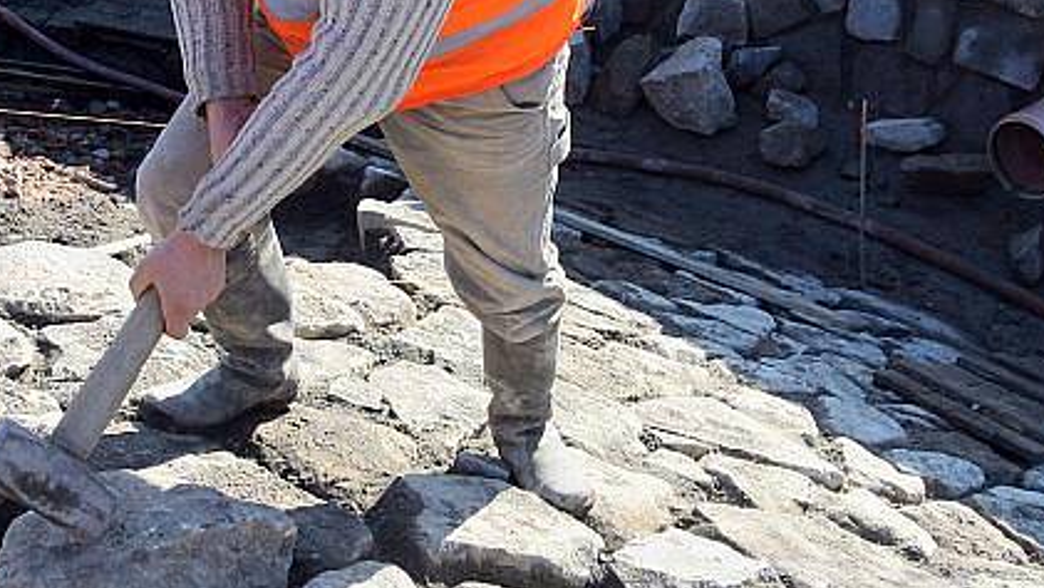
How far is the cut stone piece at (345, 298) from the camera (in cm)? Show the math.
Edges: (293, 306), (417, 306)
Real span ≈ 31.8 cm
Apparent span = 417 - 293 = 124 px
Focal length ≈ 1710 px
Depth = focal length · real span / apparent span = 1710 · 31.8 / 124 = 438.5 cm
